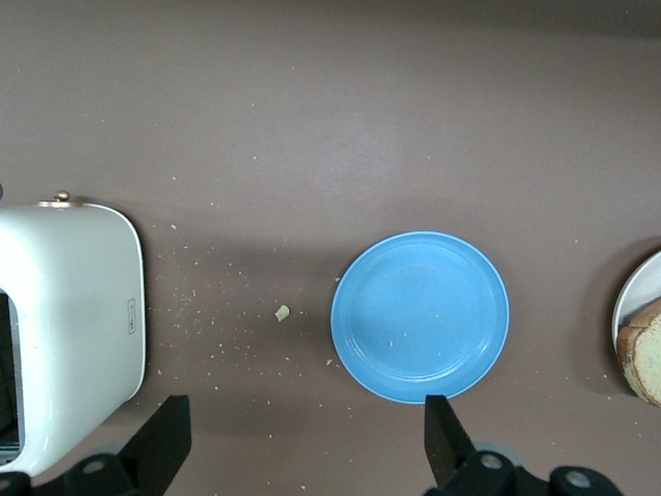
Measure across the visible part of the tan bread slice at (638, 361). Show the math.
Real span ≈ 9.2 cm
Edge pixels: (638, 313), (638, 396)
Span in pixels = 396 − 313 = 83 px
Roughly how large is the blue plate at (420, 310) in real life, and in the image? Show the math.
Real span ≈ 19.8 cm
Edge pixels: (332, 317), (508, 317)
Span in pixels = 508 − 332 = 176 px
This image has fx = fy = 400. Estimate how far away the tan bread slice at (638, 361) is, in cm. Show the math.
Depth = focal length × real span ÷ span in pixels = 400 × 9.2 ÷ 83 = 44.3 cm
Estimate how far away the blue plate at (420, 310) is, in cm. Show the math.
Depth = focal length × real span ÷ span in pixels = 400 × 19.8 ÷ 176 = 45.0 cm
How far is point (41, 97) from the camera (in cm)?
43.3
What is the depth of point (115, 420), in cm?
48.4
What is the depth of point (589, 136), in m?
0.441
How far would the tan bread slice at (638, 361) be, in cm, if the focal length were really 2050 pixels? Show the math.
Depth = focal length × real span ÷ span in pixels = 2050 × 9.2 ÷ 83 = 227.2 cm
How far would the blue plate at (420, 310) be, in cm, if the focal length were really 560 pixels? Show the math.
Depth = focal length × real span ÷ span in pixels = 560 × 19.8 ÷ 176 = 63.0 cm
